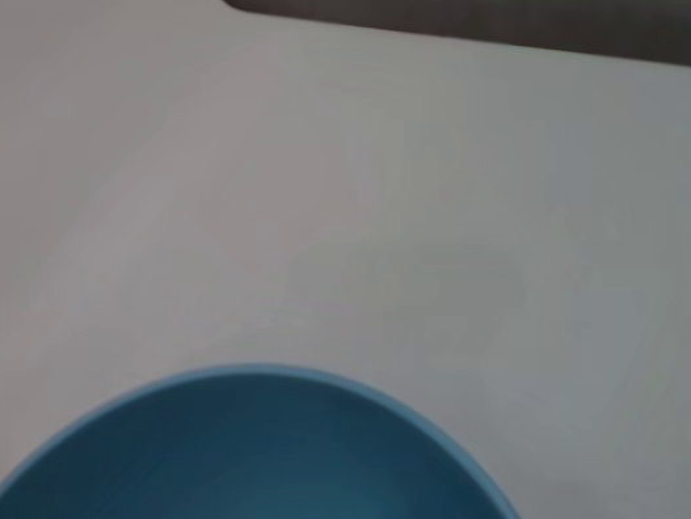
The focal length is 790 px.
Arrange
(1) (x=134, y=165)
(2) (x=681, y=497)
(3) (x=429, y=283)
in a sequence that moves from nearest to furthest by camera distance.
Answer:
(2) (x=681, y=497) < (3) (x=429, y=283) < (1) (x=134, y=165)

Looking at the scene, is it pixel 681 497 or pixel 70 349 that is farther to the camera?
pixel 70 349

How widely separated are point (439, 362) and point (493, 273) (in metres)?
0.052

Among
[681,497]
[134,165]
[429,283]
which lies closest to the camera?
[681,497]

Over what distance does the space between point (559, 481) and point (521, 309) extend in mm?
77

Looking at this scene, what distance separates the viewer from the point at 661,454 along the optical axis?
293mm

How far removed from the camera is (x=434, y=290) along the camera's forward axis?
351mm

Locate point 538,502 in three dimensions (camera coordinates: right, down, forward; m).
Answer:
(0.069, 0.088, 0.287)

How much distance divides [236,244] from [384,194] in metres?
0.077

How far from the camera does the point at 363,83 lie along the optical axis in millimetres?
458

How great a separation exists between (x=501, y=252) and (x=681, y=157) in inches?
4.12

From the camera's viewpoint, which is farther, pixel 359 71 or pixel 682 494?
pixel 359 71

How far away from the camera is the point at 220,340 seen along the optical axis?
0.349m

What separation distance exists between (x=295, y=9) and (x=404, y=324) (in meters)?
0.297

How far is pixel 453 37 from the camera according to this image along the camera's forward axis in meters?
0.516

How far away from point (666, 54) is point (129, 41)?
1.092 ft

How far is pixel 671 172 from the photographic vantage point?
0.380 metres

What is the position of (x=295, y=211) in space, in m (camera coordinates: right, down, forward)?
(-0.025, -0.024, 0.394)

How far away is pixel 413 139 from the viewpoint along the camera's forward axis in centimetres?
41.9

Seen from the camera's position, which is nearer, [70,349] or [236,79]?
[70,349]

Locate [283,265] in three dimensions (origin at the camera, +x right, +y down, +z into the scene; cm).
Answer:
(-2.9, 0.3, 37.1)

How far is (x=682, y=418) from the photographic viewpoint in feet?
0.986

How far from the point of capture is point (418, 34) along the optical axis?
20.63 inches
